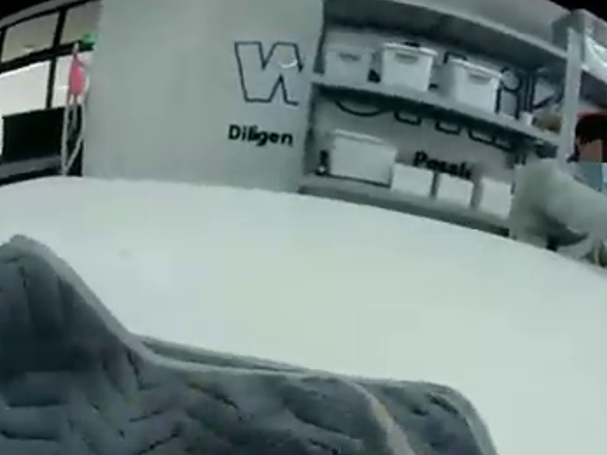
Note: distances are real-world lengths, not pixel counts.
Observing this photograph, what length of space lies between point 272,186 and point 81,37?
8.684 feet

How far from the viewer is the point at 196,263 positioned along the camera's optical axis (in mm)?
347

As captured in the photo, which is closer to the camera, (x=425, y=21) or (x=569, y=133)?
(x=569, y=133)

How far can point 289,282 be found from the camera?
0.332 meters

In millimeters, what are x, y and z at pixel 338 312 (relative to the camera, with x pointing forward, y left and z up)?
(283, -28, -66)

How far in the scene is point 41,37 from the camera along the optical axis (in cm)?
292.6

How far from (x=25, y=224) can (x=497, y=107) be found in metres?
2.803

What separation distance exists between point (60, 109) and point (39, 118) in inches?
11.68

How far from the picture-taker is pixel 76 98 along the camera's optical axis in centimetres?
222.2

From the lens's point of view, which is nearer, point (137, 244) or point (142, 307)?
point (142, 307)

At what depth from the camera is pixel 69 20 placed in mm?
2881

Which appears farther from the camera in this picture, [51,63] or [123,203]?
[51,63]

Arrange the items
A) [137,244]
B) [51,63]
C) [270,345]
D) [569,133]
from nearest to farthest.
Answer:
[270,345] → [137,244] → [569,133] → [51,63]

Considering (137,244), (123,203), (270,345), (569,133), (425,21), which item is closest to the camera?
(270,345)

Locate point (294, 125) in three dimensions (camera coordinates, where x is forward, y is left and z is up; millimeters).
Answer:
(2517, 51, 717)

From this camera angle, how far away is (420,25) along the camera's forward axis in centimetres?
204.5

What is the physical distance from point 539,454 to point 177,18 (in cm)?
297.4

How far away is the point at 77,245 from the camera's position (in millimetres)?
357

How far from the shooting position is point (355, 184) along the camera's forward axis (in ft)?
6.775

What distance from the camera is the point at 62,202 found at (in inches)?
23.35

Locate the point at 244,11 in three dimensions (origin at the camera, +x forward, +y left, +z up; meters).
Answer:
(2.349, 0.383, 1.601)

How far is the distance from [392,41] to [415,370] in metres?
2.556

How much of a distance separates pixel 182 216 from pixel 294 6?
2392 mm
